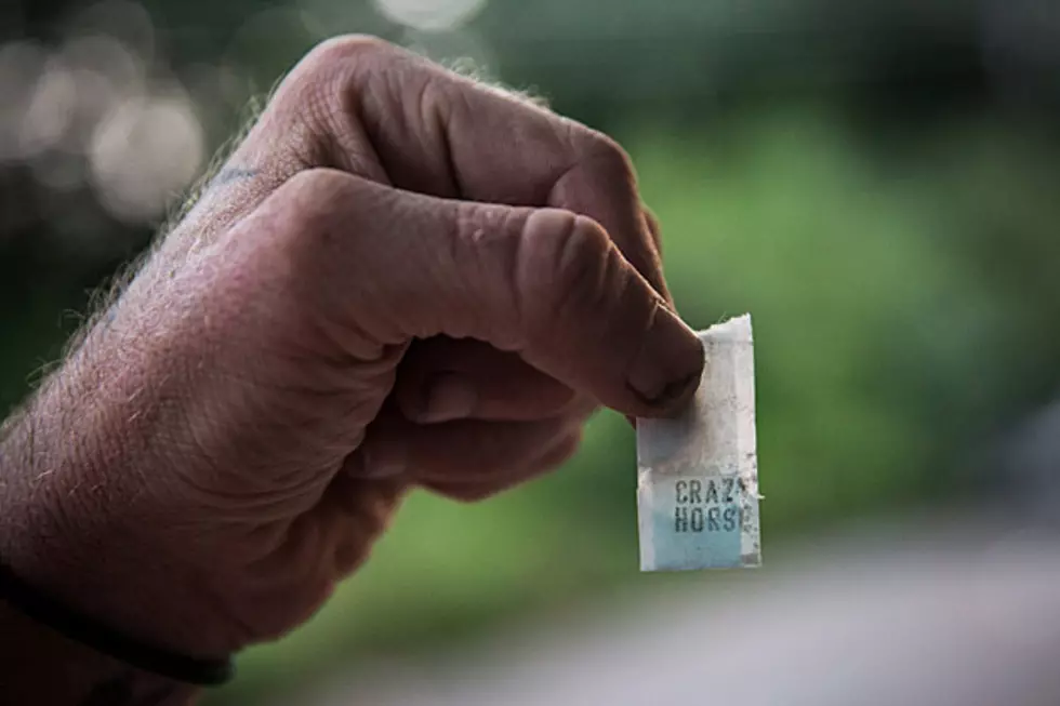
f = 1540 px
estimated width of the wax paper packet at column 704, row 466 (centimeters)	2.0
distance camera to the wax paper packet at column 704, row 466 (centimeters)	24.9
max dimension of the wax paper packet at column 704, row 466 (centimeters)	4.1
